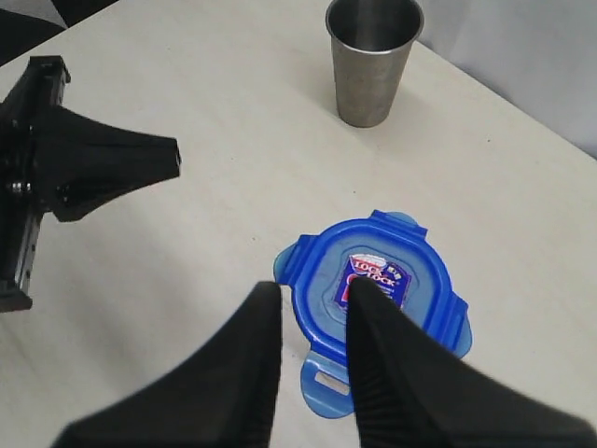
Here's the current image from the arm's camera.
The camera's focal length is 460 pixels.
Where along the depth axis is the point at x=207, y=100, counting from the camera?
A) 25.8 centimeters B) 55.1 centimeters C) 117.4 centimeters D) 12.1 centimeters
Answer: B)
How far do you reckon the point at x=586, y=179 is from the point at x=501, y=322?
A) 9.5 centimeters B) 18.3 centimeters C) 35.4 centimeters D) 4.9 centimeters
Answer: B)
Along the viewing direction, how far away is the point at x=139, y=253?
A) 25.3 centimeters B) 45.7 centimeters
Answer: B)
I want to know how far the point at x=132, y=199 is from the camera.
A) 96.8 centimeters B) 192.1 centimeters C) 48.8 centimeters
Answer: C)
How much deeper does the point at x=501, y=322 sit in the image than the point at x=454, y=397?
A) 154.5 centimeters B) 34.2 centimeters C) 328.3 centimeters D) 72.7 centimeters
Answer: B)
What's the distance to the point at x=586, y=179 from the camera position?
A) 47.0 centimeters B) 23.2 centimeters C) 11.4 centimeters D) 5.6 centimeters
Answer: A)
